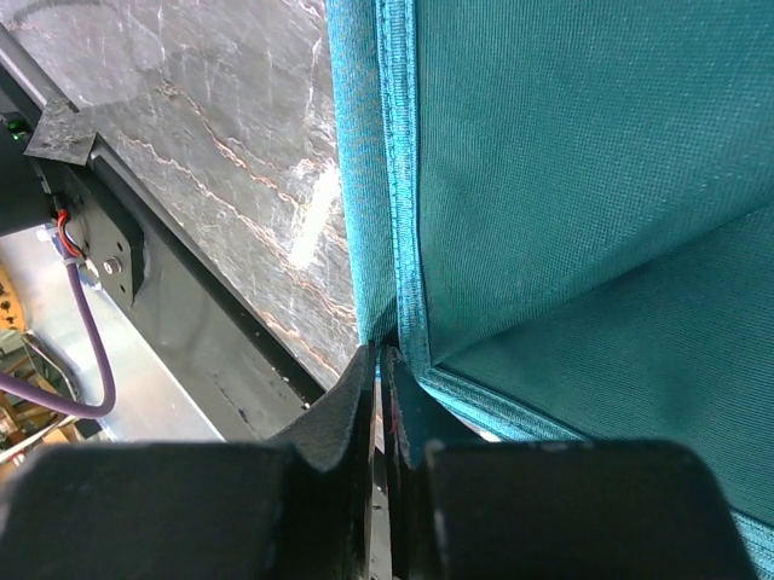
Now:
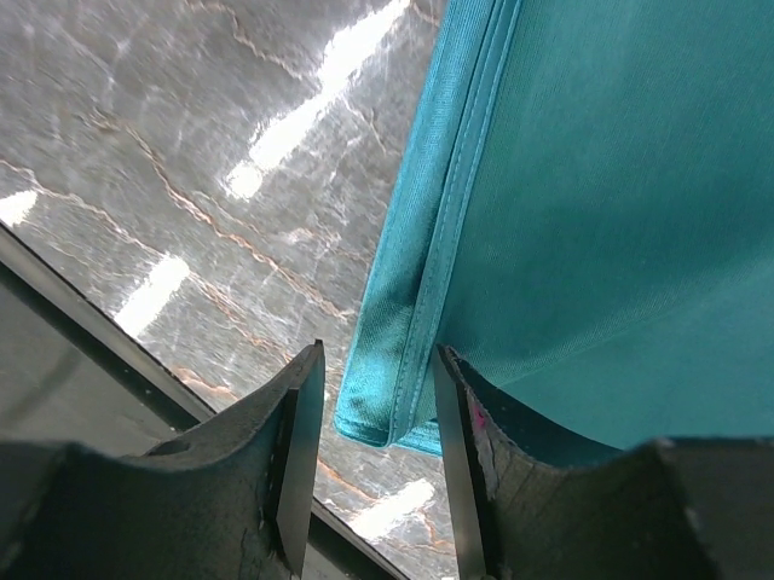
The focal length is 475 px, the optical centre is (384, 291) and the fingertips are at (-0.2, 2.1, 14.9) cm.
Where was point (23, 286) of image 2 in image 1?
[175, 242]
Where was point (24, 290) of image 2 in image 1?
[174, 245]
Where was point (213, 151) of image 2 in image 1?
[229, 94]
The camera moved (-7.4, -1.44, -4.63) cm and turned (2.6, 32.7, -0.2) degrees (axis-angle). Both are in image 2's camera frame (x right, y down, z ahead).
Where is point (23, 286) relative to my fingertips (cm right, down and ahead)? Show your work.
Match in image 1: (175, 242)
Lens distortion: small
Without the rotation = (175, 242) rotated by (-2.6, -32.7, 0.2) degrees = (-329, 238)
Parallax in x = -329 - 23 = -352 px
Pixels from centre = -329 - 384 = -713 px
Depth = (focal length * move right - pixels from centre * move ahead) / parallax = (475 * (-7.4) - (-713) * (-4.63)) / (-352) = (-3515 - 3301.19) / (-352) = -6816.19 / (-352) = 19.4 cm
Right of the camera ≈ -15.0 cm
Down from the camera ≈ -0.2 cm
From the fingertips = (right, down, depth) - fingertips = (-15.0, -0.2, 19.4) - (-0.2, 2.1, 14.9) = (-14.8, -2.3, 4.5) cm
Would the fingertips close on that exact spot? no
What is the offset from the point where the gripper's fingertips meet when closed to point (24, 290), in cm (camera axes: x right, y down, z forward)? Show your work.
Match in image 1: (174, 245)
Lens distortion: small
Without the rotation = (174, 245) rotated by (-2.6, -32.7, 0.2) degrees = (-332, 243)
Parallax in x = -332 - 24 = -356 px
Pixels from centre = -332 - 384 = -716 px
Depth = (focal length * move right - pixels from centre * move ahead) / parallax = (475 * (-7.4) - (-716) * (-4.63)) / (-356) = (-3515 - 3315.08) / (-356) = -6830.08 / (-356) = 19.2 cm
Right of the camera ≈ -14.8 cm
Down from the camera ≈ 0.0 cm
From the fingertips = (right, down, depth) - fingertips = (-14.8, 0.0, 19.2) - (-0.2, 2.1, 14.9) = (-14.6, -2.1, 4.3) cm
Would the fingertips close on that exact spot? no
